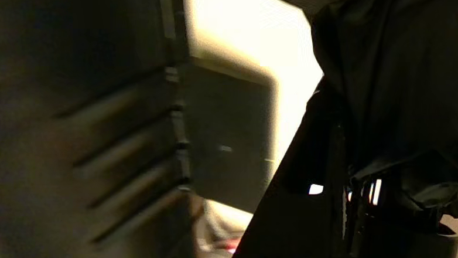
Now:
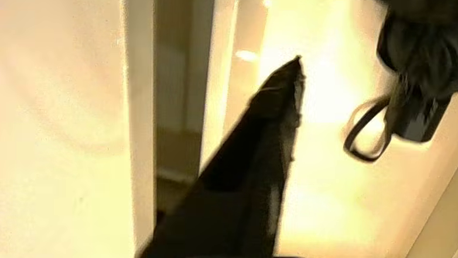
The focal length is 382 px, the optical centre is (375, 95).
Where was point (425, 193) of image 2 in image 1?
out of view
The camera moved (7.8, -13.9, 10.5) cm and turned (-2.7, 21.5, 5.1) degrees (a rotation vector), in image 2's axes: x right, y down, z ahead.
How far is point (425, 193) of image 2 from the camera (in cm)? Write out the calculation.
In image 1: out of view, so can't triangulate
Depth by eye ≈ 31.5 cm
